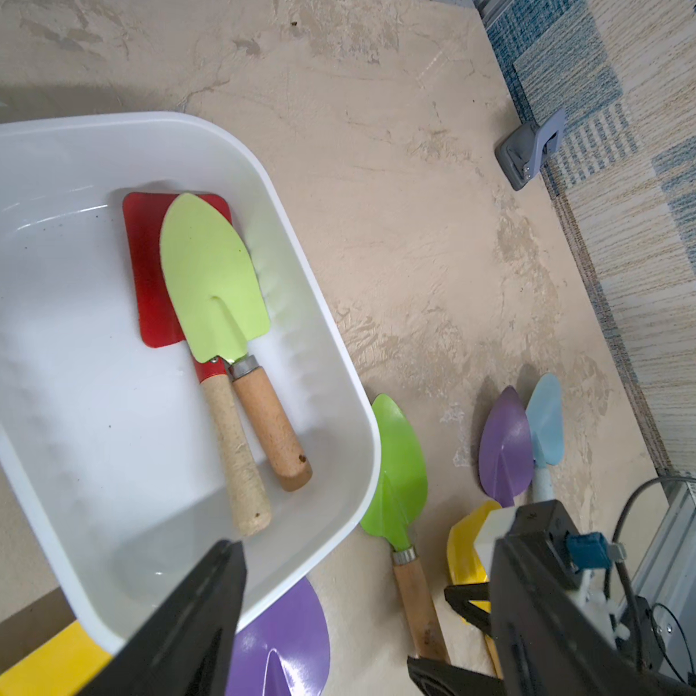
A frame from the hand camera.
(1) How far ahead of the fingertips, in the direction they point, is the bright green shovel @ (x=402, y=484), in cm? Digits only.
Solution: 17.0
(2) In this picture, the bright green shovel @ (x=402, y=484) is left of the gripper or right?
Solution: right
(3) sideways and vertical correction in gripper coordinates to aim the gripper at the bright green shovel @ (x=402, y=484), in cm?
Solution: 2.6 to the right, 15.5 down
